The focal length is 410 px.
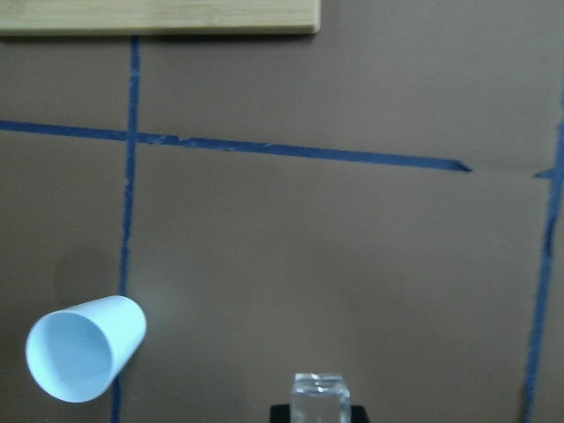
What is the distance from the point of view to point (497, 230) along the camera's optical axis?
0.367 meters

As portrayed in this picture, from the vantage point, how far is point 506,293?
370 mm

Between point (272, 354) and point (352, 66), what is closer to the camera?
point (352, 66)

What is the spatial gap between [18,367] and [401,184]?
43.6 centimetres

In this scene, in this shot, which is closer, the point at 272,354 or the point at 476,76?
the point at 476,76

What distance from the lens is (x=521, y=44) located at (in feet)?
1.162

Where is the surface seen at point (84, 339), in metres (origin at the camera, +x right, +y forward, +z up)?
(-0.194, 0.398, -0.127)

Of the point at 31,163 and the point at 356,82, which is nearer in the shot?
the point at 356,82

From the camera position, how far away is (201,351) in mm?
405

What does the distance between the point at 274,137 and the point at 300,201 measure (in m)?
0.065

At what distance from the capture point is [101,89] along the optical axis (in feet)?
1.306

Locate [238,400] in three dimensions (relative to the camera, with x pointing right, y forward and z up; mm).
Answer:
(-44, 404, -189)

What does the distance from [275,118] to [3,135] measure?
0.911ft

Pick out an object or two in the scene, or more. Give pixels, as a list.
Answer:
- small clear ice cube (320, 394)

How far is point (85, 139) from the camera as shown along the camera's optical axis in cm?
40.3

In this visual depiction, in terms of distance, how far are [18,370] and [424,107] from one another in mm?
488

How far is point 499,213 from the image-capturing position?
36.6cm

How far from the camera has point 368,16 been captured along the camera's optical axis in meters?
0.367
